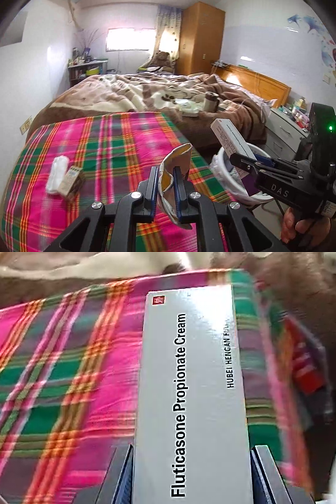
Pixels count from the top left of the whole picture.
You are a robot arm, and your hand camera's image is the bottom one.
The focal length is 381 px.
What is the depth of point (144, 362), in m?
0.127
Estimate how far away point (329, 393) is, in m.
0.533
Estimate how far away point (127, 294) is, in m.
0.473
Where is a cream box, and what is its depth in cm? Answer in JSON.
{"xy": [191, 436], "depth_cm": 10.9}
